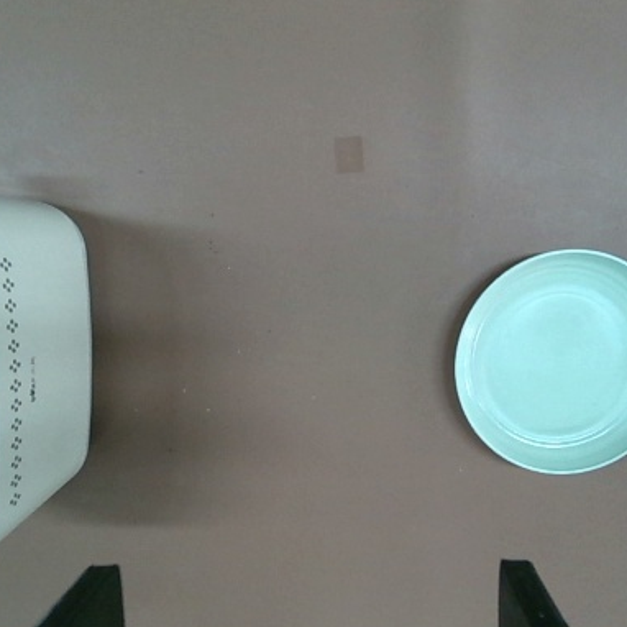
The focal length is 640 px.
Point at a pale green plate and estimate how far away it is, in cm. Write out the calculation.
Location: (570, 342)
Endpoints: (567, 250), (567, 473)
Size in the image = 473 - 250 = 223 px
Real size ≈ 19.9 cm
Depth = focal length * real size / size in the image = 640 * 19.9 / 223 = 57.1 cm
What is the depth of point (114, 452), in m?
0.57
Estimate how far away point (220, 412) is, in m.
0.57
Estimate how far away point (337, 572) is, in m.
0.60
